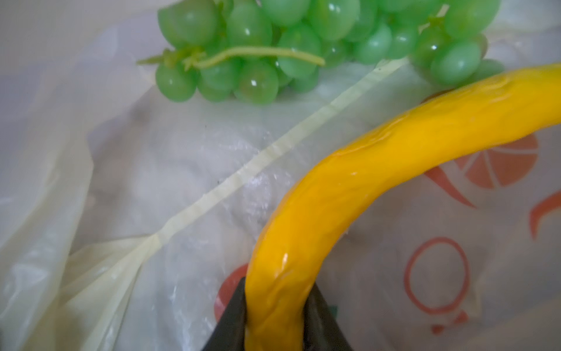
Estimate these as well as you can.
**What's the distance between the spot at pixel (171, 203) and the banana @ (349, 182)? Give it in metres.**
0.100 metres.

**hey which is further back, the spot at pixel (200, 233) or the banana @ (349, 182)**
The spot at pixel (200, 233).

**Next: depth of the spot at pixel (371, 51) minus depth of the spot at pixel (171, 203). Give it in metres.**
-0.024 metres.

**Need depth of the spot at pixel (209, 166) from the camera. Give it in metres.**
0.119 metres.

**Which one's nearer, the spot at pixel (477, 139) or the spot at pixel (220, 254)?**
The spot at pixel (477, 139).

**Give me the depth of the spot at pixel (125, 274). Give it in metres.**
0.110 metres.

